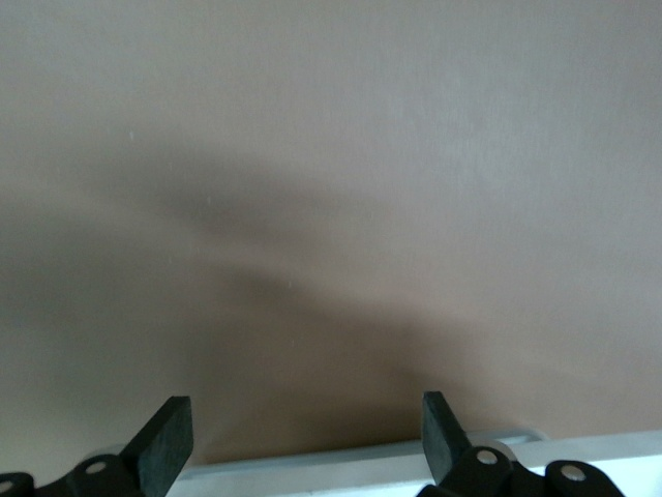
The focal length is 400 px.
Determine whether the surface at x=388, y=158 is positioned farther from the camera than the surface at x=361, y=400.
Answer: No
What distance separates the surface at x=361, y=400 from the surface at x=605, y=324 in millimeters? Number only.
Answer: 180
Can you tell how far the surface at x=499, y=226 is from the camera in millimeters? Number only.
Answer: 262
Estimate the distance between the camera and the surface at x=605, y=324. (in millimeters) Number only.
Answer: 276
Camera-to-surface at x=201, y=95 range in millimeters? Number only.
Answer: 250
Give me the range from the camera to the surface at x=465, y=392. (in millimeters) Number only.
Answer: 295
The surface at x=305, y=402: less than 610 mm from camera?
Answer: Yes
